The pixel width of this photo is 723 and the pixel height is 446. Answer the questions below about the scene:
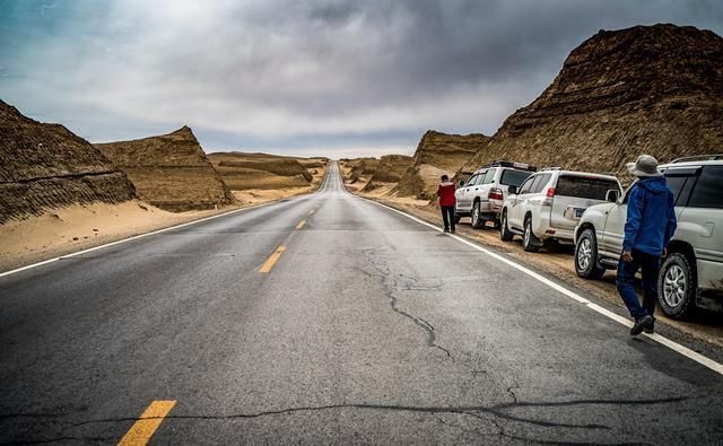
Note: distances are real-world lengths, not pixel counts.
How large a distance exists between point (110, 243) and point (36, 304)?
710 centimetres

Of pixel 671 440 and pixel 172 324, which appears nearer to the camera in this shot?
pixel 671 440

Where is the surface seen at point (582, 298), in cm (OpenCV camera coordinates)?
(309, 106, 614)

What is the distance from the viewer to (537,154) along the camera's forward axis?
2997 cm

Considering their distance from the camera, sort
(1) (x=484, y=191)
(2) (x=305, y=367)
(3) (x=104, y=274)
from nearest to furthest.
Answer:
(2) (x=305, y=367) < (3) (x=104, y=274) < (1) (x=484, y=191)

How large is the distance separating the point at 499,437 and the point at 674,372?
2085 mm

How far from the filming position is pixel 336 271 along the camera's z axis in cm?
790

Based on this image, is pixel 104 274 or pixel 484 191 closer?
pixel 104 274

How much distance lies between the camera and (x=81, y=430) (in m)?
2.80

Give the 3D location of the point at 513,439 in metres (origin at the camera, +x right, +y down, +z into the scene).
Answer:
(0.94, 1.34, 2.71)

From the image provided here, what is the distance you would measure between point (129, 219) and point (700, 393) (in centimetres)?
2406

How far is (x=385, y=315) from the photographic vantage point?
5.27 m

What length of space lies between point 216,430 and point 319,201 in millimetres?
39980

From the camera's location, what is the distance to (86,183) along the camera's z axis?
71.9 feet

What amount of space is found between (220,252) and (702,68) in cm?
2759

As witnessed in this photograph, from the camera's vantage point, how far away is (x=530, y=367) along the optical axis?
379 cm

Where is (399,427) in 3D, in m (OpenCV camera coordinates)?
(0.24, 1.32, 2.82)

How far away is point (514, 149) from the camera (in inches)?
1313

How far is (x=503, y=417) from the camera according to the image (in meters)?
2.96

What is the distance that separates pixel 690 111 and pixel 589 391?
22902 mm

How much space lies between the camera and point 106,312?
5.46 metres

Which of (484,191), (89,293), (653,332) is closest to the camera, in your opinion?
(653,332)

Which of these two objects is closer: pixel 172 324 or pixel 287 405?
pixel 287 405
